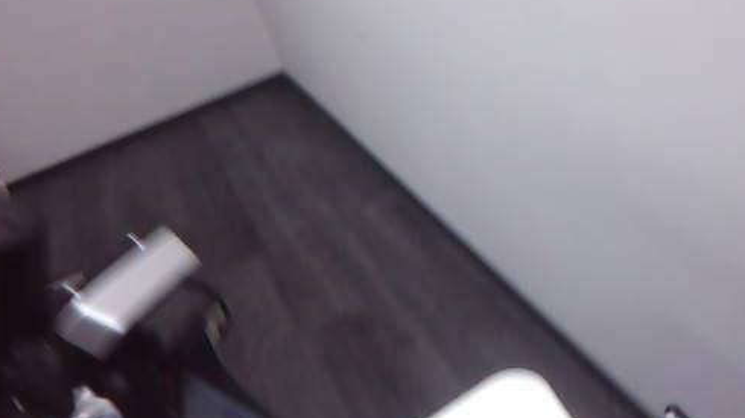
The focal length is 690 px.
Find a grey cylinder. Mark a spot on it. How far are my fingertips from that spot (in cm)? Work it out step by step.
Where the fingertips would meet: pixel (389, 414), depth ≈ 9.6 cm
Grey cylinder: pixel (126, 292), depth ≈ 32.7 cm
Forward = object depth - fingertip depth = 32.7 - 9.6 = 23.1 cm
Right of the fingertips ≈ -14.5 cm
Down from the fingertips ≈ 3.2 cm
Distance = sqrt(forward^2 + right^2 + down^2) = sqrt(23.1^2 + (-14.5)^2 + 3.2^2) = 27.5 cm
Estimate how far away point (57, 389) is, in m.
0.369
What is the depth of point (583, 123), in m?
1.115
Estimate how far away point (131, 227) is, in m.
2.837
